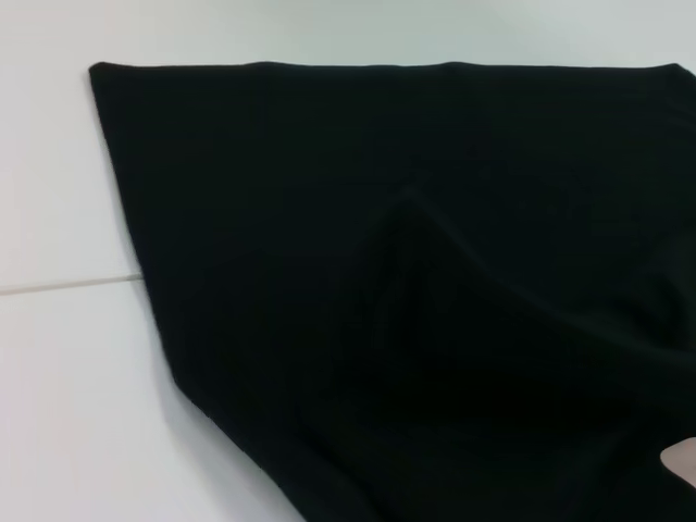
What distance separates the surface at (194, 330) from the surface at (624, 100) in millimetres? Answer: Close to 401 millimetres.
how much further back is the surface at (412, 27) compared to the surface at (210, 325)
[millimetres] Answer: The gap is 290 millimetres.
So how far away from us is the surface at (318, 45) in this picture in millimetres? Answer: Looks like 499 millimetres.
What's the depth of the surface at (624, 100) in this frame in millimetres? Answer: Depth: 515 millimetres.
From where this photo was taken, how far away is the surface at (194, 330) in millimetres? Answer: Estimated at 270 millimetres.
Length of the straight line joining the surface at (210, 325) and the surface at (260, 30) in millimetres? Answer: Just about 304 millimetres.
